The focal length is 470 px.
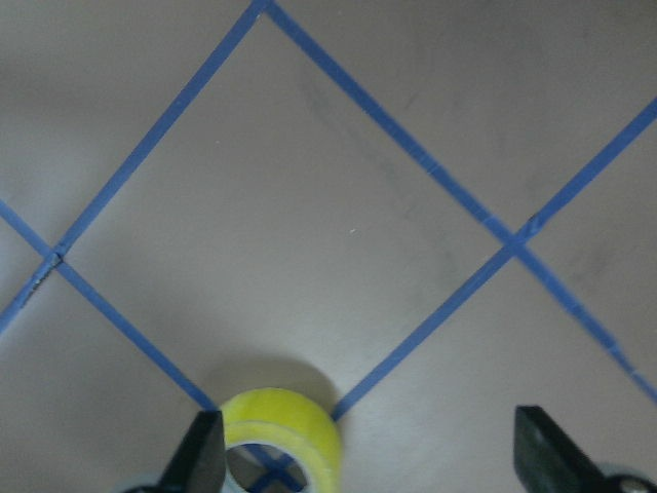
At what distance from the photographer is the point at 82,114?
33.7 centimetres

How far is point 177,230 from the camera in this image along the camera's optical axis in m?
0.35

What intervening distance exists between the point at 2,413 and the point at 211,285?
210 millimetres

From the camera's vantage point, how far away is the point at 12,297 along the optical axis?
1.193ft

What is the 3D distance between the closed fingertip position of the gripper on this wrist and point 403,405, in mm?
208

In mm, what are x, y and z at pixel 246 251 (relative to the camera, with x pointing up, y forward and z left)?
(-6, 344, 64)

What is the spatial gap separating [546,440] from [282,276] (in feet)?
0.79

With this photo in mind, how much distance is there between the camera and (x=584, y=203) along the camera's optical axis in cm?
32.1

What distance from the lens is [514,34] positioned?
1.007ft

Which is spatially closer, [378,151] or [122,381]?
[378,151]

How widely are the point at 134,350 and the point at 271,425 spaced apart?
4.98 inches

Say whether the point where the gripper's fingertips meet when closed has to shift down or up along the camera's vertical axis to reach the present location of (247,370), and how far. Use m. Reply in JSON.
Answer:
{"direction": "down", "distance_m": 0.036}

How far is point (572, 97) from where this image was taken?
12.22 inches

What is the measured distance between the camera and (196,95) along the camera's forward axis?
0.33 m

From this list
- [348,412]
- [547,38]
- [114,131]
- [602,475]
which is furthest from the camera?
[348,412]

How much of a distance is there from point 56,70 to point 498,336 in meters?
0.37

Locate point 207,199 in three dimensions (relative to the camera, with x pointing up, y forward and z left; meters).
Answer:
(0.031, 0.340, 0.091)

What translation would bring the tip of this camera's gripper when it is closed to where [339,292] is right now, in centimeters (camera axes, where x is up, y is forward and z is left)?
(2.5, 18.5, 0.8)

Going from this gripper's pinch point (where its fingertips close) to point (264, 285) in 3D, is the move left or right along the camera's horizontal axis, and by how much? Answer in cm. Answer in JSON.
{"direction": "left", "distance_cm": 6.2}

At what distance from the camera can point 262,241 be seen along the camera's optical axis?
34.2cm

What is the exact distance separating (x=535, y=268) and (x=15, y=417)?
420mm

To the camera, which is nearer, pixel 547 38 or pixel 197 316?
pixel 547 38

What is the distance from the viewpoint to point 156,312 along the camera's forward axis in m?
0.36

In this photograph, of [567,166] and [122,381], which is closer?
[567,166]

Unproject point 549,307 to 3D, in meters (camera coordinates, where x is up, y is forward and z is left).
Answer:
(-0.045, 0.334, -0.151)

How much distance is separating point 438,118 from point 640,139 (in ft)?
0.43

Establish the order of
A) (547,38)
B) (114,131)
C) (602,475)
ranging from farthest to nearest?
(114,131)
(547,38)
(602,475)
